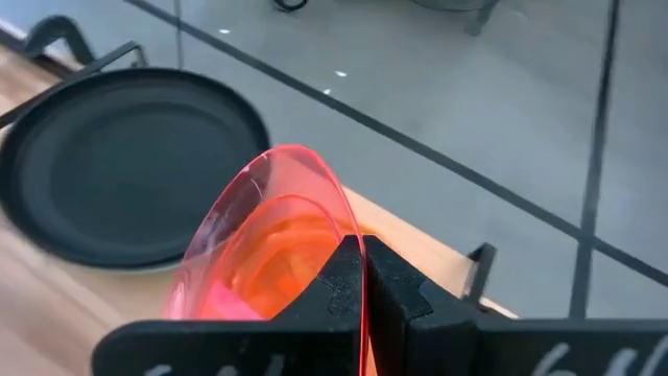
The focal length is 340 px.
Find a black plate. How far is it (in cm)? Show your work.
Position in the image: (126, 150)
Edges: (50, 251), (191, 73)
Apparent size = sqrt((191 - 50)^2 + (251 - 73)^2) = 227 px
True size: about 19.1 cm
Distance = focal length * true size / apparent size = 340 * 19.1 / 227 = 28.6 cm
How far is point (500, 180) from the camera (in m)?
1.769
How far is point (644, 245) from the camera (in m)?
1.714
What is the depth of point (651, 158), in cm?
207.5
